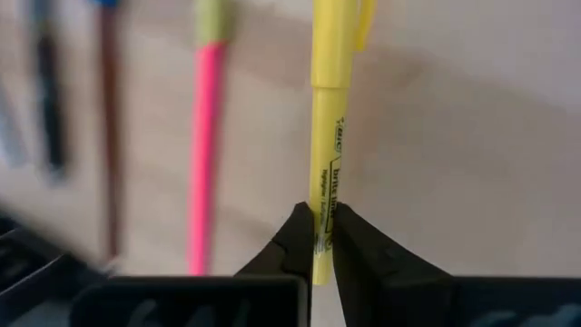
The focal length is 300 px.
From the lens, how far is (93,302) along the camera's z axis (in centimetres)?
3.5

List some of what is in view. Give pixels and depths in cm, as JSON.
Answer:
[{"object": "pink pencil", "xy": [205, 136], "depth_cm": 14.5}, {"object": "yellow highlighter", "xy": [330, 127], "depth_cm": 8.7}]

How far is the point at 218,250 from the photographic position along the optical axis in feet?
0.536

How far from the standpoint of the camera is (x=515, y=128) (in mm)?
98

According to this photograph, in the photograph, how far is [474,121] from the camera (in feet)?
0.334

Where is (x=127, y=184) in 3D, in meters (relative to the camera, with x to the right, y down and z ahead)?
(-0.099, 0.012, 0.176)

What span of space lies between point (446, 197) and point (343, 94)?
2.43 inches

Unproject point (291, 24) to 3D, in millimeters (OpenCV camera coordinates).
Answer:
(0, -55, 115)

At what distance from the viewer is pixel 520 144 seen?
9.9cm

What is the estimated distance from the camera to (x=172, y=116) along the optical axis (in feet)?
0.491

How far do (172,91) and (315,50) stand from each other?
9.2cm

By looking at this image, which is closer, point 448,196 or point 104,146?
point 448,196

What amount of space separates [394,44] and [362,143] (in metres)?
0.038

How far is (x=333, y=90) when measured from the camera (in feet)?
0.272

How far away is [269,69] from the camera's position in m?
0.124

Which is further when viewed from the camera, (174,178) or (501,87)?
(174,178)

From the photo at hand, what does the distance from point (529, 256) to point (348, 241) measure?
0.080m

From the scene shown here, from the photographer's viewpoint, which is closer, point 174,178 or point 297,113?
point 297,113
